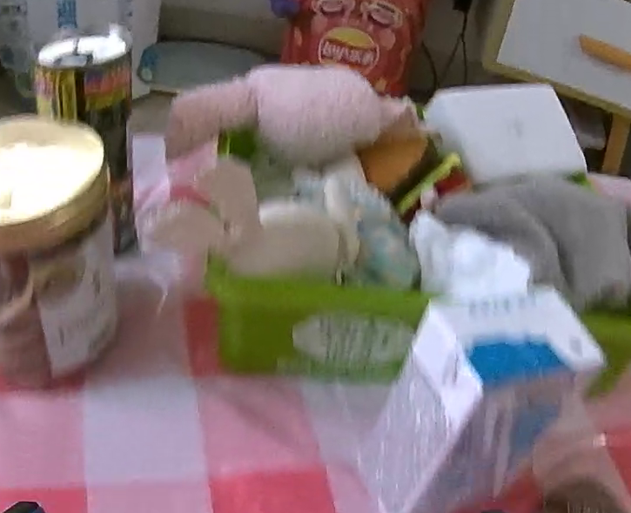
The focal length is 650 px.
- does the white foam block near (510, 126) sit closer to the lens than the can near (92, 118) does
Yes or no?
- No
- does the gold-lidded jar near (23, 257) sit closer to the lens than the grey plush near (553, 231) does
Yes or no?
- Yes
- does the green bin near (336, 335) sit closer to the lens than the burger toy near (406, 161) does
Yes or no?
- Yes
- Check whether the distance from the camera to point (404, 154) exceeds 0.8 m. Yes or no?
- No
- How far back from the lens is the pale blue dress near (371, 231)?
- ~12.9 in
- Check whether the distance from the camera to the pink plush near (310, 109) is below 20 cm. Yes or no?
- No
